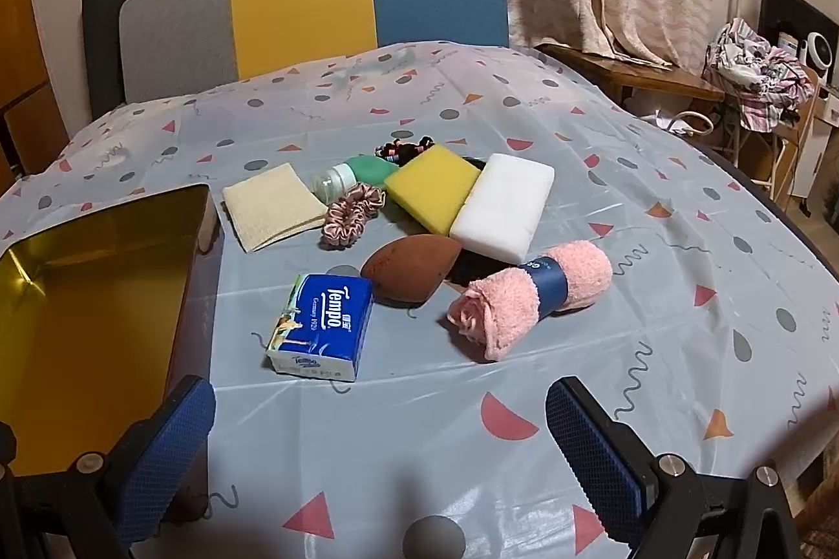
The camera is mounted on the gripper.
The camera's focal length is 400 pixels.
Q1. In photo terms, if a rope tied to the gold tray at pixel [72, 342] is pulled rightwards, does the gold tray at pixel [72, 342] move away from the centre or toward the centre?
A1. Toward the centre

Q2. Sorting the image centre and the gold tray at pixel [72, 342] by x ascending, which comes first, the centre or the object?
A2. The object

